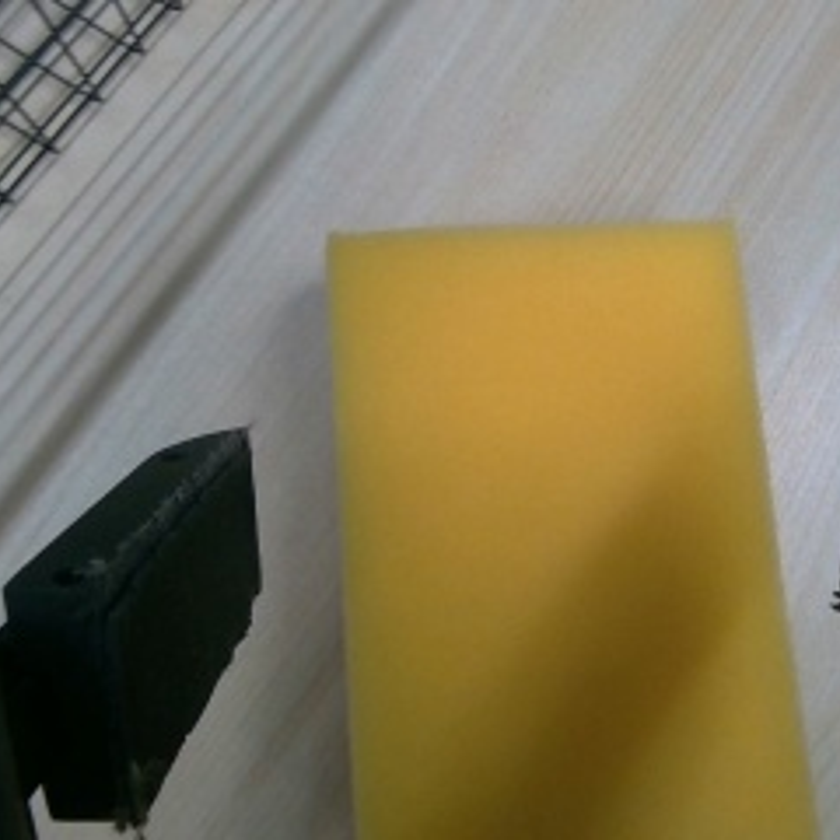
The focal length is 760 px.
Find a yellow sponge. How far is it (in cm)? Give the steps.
Location: (572, 684)
Edges: (343, 547), (773, 527)
Size in pixels = √((773 - 343)² + (547 - 527)²) = 430 px
Actual size ≈ 7.0 cm
Distance from the camera = focal length × actual size / size in pixels = 760 × 7.0 / 430 = 12.4 cm
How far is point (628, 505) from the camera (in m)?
0.121
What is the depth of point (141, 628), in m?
0.068
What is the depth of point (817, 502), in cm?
15.7
